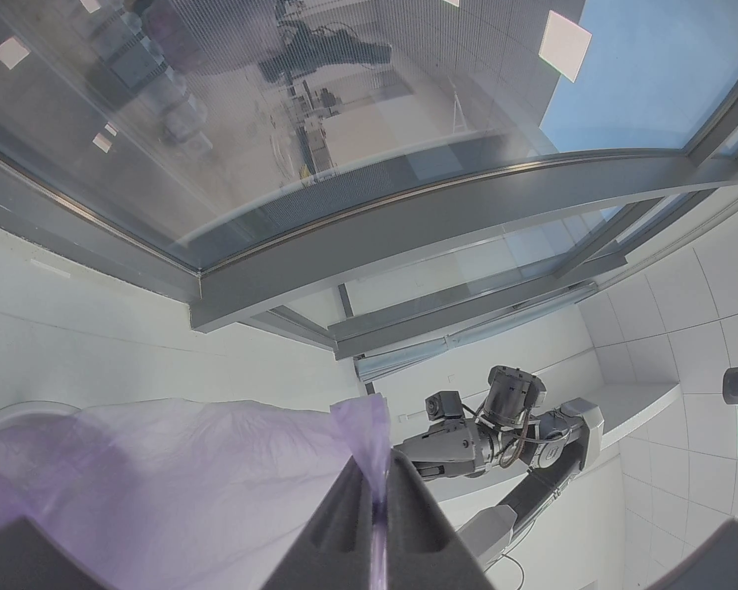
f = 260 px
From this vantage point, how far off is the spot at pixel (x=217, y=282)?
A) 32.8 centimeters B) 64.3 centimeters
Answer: B) 64.3 centimeters
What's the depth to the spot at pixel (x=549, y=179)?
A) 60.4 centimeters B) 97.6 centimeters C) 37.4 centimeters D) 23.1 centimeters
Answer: A) 60.4 centimeters
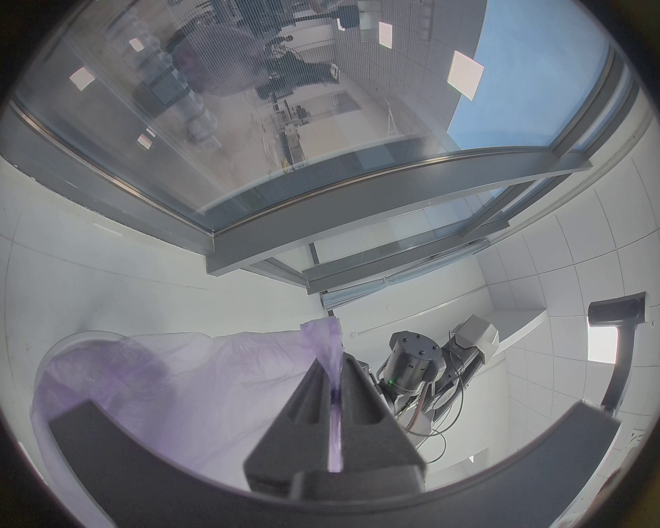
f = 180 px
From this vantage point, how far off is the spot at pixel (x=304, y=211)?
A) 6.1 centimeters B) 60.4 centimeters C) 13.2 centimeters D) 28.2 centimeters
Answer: B) 60.4 centimeters
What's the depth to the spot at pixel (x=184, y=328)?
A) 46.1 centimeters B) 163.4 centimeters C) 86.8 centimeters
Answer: A) 46.1 centimeters
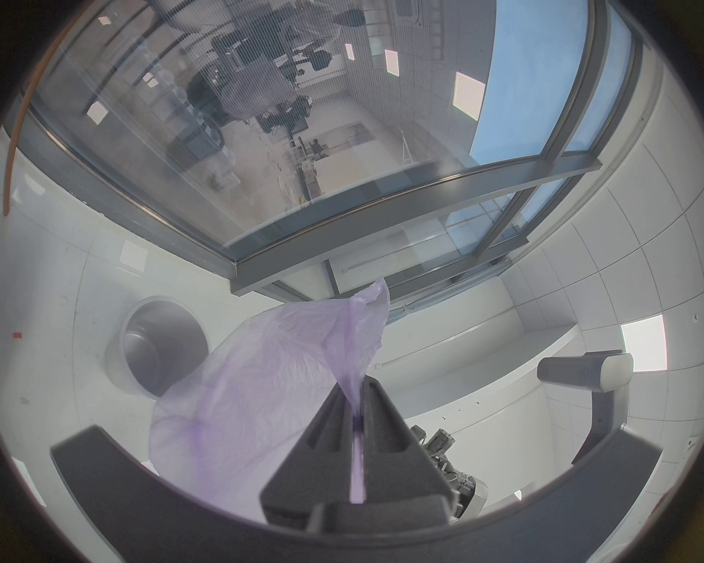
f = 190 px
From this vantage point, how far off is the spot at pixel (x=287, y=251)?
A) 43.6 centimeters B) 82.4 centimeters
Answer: B) 82.4 centimeters
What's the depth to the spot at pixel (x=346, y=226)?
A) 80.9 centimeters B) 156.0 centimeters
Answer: A) 80.9 centimeters
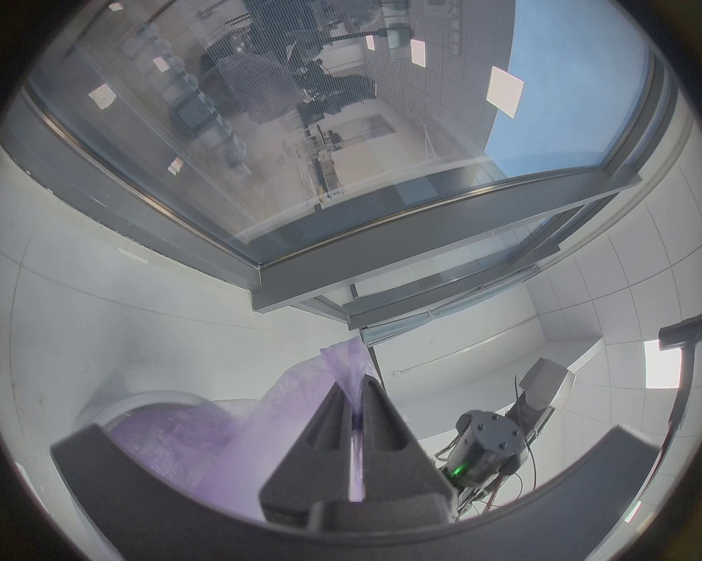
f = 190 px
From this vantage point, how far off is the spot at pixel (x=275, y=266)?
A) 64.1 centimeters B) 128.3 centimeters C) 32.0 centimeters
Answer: A) 64.1 centimeters
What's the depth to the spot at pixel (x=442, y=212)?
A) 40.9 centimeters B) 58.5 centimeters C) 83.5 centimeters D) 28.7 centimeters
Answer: B) 58.5 centimeters
